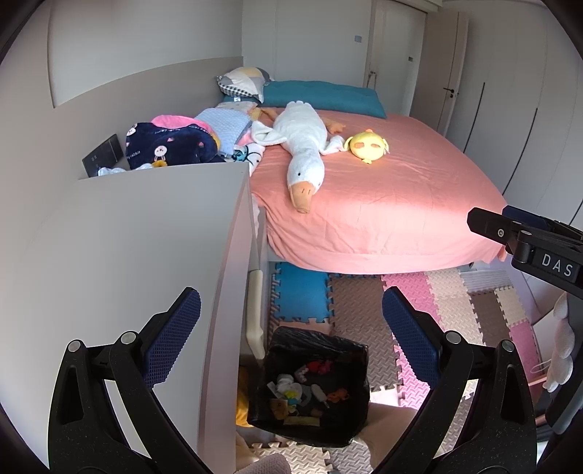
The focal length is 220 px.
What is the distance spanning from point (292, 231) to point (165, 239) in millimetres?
633

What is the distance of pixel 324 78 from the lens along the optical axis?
2337mm

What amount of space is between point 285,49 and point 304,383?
10.074 ft

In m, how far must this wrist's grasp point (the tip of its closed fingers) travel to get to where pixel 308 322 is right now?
0.883

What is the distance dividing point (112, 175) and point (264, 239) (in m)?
0.554

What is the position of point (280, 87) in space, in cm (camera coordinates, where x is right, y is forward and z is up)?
(-9.7, 159.6, 121.1)

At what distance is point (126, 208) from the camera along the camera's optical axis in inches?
11.53

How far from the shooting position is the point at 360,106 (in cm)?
163.0

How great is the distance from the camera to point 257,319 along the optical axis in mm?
511

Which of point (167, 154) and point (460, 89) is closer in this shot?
point (167, 154)

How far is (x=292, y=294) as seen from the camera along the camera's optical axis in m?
1.037

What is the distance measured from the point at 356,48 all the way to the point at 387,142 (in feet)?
6.246

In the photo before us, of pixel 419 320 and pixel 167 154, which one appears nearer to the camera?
pixel 419 320

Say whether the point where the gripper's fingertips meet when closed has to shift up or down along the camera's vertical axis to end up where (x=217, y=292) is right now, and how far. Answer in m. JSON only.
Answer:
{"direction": "down", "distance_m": 0.025}

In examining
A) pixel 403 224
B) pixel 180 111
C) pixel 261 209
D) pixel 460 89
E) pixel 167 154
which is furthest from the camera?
pixel 460 89

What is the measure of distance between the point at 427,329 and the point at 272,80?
2312 millimetres

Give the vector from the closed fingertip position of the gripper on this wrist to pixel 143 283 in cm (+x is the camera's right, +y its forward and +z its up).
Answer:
(-16.5, 7.4, -2.1)

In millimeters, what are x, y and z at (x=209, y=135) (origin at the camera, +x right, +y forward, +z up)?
(-244, 586, 288)

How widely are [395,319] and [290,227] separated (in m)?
0.763

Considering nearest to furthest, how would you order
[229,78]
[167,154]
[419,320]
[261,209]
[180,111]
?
[419,320] < [167,154] < [261,209] < [180,111] < [229,78]

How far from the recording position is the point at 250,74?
4.971 ft

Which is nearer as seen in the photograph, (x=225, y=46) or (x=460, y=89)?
(x=225, y=46)

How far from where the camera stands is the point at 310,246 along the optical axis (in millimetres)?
921

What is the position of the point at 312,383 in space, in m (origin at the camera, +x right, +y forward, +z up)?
(0.074, 0.703, -0.562)

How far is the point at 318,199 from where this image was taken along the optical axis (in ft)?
2.657

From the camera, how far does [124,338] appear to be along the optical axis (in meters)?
0.063

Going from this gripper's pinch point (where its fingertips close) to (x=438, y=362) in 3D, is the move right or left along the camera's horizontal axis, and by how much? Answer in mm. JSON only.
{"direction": "right", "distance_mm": 53}
